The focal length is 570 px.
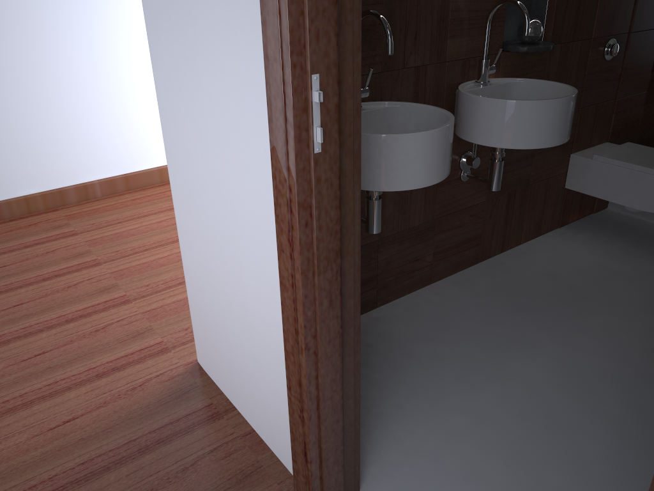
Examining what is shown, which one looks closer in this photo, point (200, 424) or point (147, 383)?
point (200, 424)

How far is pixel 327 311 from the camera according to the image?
1.18 meters

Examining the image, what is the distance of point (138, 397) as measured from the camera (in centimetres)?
190

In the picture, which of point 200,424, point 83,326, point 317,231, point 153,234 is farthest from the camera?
point 153,234

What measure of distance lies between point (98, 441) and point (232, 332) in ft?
1.78

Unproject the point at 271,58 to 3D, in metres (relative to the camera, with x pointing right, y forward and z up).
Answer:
(-0.09, 0.97, 0.32)

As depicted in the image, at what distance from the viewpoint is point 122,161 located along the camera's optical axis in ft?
11.8

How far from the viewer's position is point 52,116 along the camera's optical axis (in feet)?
10.7

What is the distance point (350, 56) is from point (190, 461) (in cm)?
123

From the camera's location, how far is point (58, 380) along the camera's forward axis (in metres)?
1.99

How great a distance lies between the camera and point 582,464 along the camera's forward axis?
5.29ft

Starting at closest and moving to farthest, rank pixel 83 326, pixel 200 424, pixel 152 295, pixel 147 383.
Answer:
1. pixel 200 424
2. pixel 147 383
3. pixel 83 326
4. pixel 152 295

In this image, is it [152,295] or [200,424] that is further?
[152,295]

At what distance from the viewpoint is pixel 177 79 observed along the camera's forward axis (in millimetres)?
1468

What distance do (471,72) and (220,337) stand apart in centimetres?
138

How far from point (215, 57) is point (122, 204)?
2410 mm

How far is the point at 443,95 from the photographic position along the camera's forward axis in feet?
7.06

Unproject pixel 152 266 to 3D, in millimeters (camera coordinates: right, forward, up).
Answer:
(-840, 2724, -103)

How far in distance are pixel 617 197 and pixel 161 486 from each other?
7.63ft

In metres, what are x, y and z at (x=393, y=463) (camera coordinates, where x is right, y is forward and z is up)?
(0.19, 1.63, -0.63)

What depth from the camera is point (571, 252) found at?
2762 millimetres

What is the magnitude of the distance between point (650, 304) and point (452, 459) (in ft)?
4.12

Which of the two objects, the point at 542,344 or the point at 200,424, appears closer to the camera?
the point at 200,424
